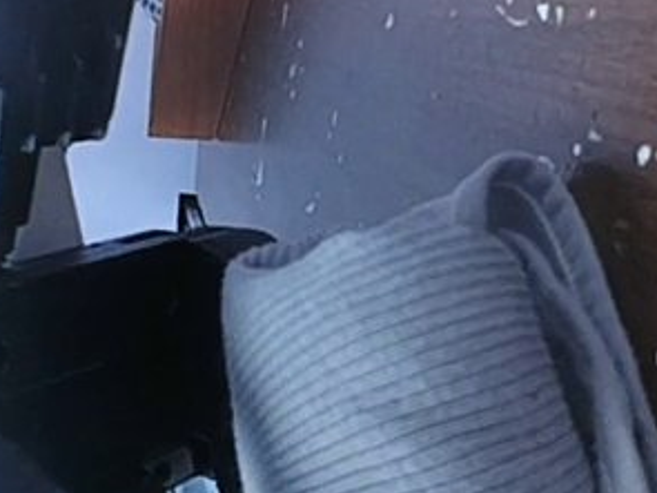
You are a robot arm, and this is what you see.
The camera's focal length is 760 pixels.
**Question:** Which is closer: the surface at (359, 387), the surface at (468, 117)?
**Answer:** The surface at (359, 387).

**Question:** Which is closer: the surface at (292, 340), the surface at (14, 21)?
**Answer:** The surface at (292, 340).

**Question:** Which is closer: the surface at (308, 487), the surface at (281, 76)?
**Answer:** The surface at (308, 487).

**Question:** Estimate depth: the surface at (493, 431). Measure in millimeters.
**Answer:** 73 mm.

